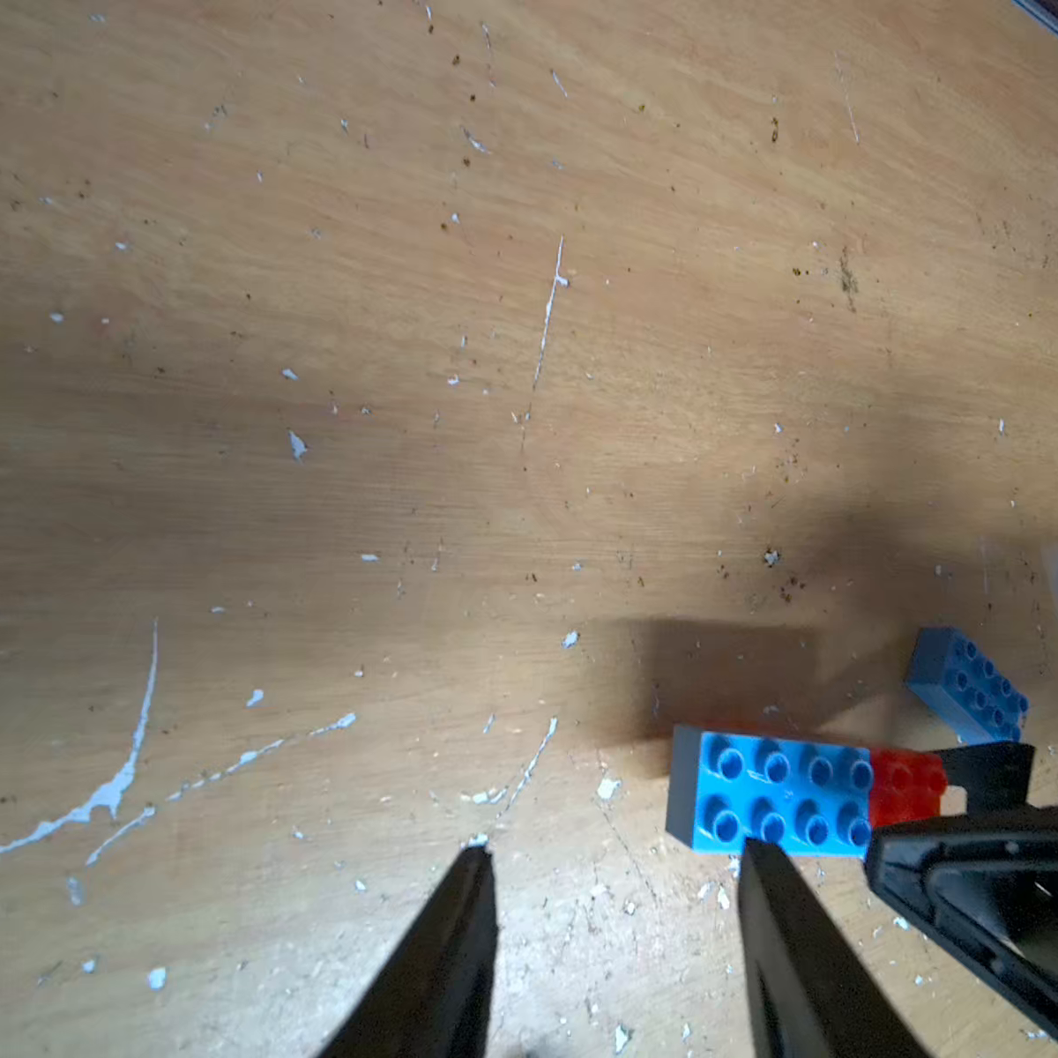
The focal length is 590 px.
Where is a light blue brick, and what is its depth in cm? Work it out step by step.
Location: (955, 677)
Opposite edges: (940, 716), (992, 662)
Size in the image = √((992 - 940)² + (716 - 662)²) = 75 px
Real size ≈ 3.5 cm
Depth = focal length × real size / size in the image = 590 × 3.5 / 75 = 27.5 cm
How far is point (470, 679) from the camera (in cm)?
20.0
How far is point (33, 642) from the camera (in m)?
0.150
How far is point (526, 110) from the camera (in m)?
0.236
